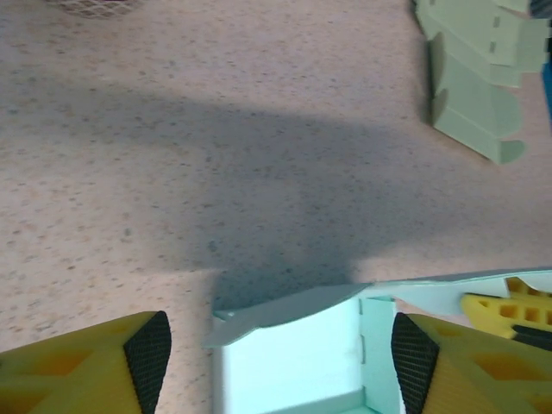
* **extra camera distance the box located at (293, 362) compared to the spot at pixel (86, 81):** 4.3 cm.
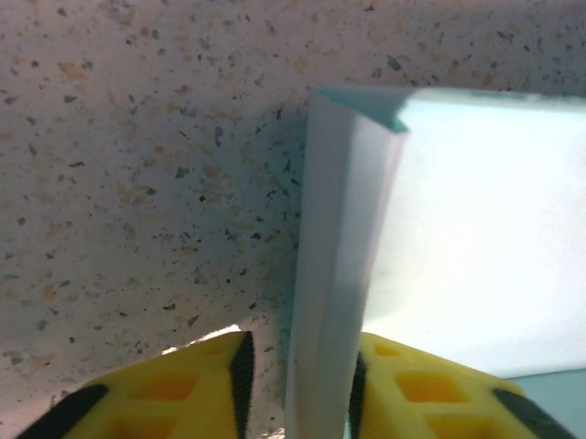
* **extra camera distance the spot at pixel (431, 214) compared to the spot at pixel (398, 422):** 5.2 cm.
